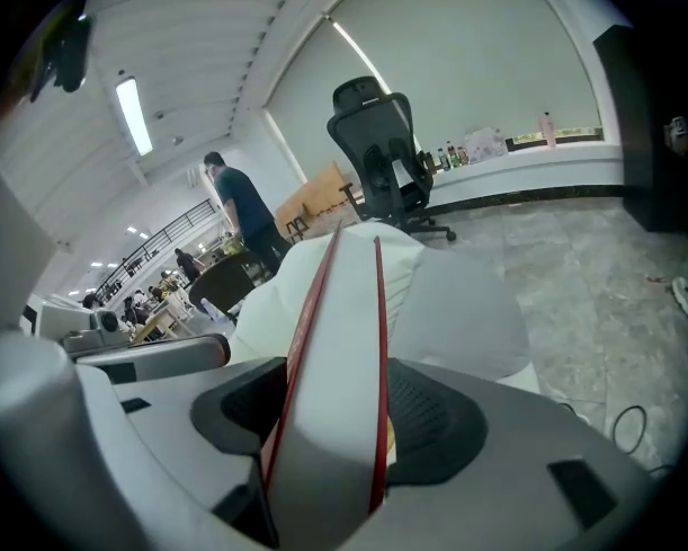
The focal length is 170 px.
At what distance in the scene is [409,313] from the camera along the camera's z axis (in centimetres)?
34.3

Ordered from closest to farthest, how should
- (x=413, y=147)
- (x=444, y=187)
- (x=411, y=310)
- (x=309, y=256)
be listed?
1. (x=411, y=310)
2. (x=309, y=256)
3. (x=413, y=147)
4. (x=444, y=187)

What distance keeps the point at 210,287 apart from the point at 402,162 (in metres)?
1.34

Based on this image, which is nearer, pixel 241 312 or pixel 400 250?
pixel 400 250

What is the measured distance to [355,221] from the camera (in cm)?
211.2

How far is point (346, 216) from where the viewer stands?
209.4cm

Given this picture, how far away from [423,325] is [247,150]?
13.814ft

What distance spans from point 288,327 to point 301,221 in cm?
243.6

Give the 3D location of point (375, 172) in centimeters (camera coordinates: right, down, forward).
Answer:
(20.4, -64.7, 97.4)

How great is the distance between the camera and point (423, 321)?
0.999ft

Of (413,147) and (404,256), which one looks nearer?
(404,256)

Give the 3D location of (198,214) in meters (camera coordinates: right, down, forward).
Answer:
(-6.893, -2.940, 6.276)

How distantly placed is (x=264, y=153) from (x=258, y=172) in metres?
0.59

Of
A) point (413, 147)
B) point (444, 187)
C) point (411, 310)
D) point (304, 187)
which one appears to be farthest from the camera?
point (304, 187)

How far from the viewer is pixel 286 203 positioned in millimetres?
3044

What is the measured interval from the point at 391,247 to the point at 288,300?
0.36 metres

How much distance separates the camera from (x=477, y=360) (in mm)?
213

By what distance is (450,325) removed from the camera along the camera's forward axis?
259 millimetres

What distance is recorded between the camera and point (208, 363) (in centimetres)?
8.2

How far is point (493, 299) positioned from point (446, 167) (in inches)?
65.32

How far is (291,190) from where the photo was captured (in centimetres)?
285.9

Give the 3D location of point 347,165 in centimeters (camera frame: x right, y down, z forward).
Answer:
(5.7, -148.3, 205.0)
